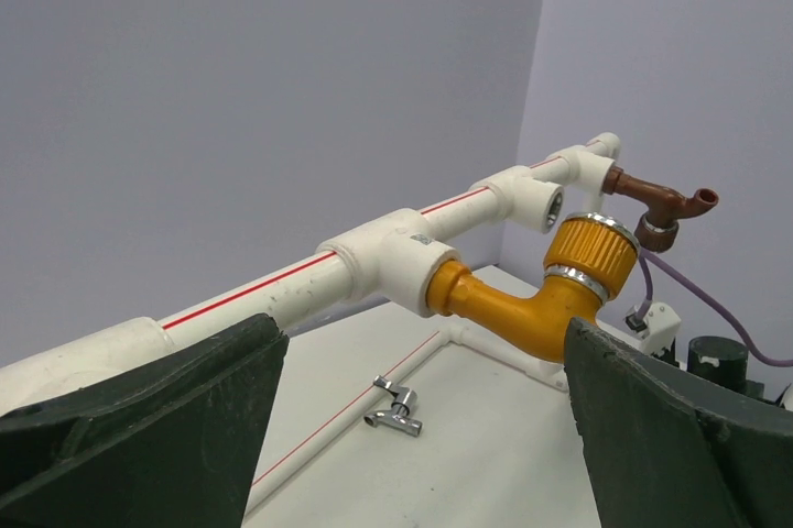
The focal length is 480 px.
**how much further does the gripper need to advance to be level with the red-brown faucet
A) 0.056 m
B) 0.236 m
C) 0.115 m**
B

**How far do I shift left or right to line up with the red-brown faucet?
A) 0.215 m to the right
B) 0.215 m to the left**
A

